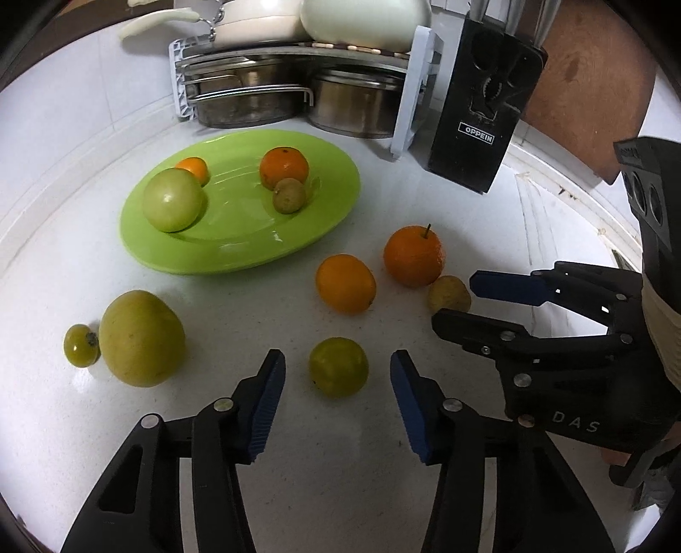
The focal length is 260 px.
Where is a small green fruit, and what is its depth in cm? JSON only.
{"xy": [338, 366], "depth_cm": 11.6}
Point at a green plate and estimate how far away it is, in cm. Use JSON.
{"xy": [332, 212], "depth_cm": 18.6}
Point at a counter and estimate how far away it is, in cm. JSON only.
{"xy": [297, 488], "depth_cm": 9.9}
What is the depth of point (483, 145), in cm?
22.8
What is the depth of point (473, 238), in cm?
21.7
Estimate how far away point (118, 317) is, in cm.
9.0
